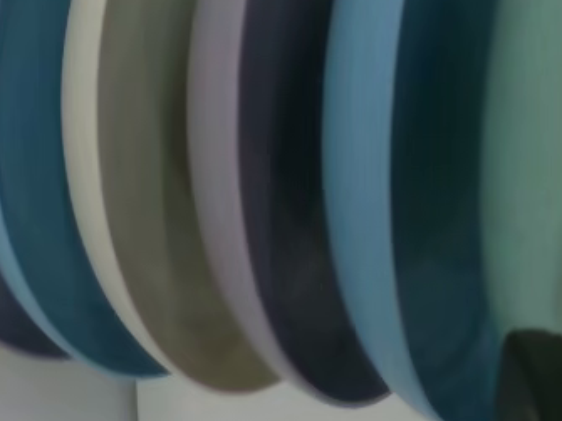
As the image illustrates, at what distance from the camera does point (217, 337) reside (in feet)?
0.99

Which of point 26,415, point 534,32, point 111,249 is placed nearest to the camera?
point 534,32

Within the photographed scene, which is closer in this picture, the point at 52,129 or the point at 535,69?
the point at 535,69

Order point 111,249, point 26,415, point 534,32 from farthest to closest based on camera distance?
point 26,415
point 111,249
point 534,32

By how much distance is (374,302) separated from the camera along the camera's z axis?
0.785 ft

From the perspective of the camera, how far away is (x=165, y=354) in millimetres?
285

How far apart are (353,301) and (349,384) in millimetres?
46

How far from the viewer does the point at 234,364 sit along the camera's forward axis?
30.7cm

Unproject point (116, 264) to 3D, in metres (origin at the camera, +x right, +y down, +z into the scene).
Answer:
(-0.043, 0.014, 0.267)

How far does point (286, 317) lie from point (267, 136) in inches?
1.90

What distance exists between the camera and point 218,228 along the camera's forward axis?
0.821 ft

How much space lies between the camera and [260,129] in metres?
0.24

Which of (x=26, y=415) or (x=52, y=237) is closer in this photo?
(x=52, y=237)

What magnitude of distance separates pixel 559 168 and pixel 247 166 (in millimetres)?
70

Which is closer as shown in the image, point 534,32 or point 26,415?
point 534,32

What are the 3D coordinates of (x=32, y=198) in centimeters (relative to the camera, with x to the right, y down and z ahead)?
(-6.8, -0.3, 27.8)

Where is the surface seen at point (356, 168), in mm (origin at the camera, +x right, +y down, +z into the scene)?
(17, -9, 229)

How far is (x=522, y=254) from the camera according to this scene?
222 millimetres

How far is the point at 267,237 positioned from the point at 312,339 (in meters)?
0.04

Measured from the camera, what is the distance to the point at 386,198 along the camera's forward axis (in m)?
0.22

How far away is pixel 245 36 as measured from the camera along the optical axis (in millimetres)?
235

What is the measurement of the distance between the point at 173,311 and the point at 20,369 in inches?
7.09

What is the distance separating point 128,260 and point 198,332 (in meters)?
0.04
